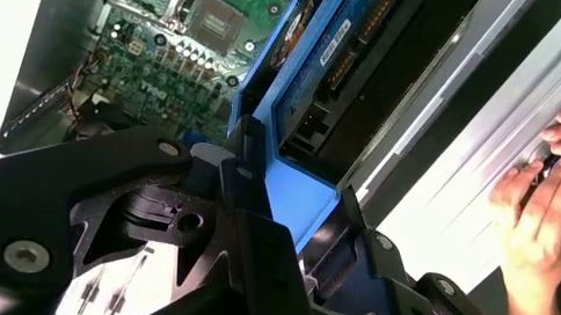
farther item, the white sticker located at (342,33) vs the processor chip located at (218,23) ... The processor chip
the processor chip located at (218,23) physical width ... 0.04 m
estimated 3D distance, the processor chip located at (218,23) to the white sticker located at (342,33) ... 0.30 m
